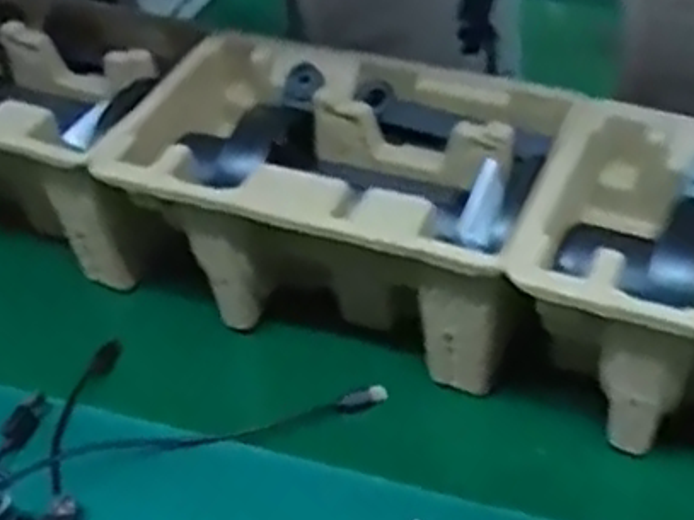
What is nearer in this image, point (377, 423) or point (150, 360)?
point (377, 423)

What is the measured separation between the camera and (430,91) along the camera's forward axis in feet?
1.836

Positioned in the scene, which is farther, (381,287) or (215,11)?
(215,11)

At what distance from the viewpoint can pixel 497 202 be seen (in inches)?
19.42

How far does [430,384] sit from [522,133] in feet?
0.464

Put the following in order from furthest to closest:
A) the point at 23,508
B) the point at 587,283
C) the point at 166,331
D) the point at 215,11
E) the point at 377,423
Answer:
the point at 215,11, the point at 166,331, the point at 377,423, the point at 23,508, the point at 587,283

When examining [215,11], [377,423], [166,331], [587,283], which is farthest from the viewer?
[215,11]

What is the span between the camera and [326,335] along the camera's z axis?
1.849 feet

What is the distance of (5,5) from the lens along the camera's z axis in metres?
0.659

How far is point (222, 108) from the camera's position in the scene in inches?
24.21

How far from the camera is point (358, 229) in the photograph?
466mm

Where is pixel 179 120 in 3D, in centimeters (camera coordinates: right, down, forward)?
(-9.4, -7.9, 57.6)

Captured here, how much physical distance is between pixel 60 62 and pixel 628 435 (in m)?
0.419

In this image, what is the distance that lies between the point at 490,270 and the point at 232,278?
15.6 centimetres

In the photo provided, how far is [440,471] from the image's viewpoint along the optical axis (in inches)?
20.29

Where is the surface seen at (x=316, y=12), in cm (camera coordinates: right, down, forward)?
(-1.9, -15.5, 64.0)

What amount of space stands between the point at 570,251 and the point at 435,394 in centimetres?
11.1

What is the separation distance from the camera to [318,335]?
22.24 inches

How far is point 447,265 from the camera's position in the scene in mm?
448

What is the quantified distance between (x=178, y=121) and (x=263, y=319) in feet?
0.400

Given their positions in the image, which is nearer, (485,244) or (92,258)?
(485,244)

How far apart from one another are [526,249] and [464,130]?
3.84 inches

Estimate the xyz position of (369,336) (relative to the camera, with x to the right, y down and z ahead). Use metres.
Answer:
(0.012, 0.043, 0.558)
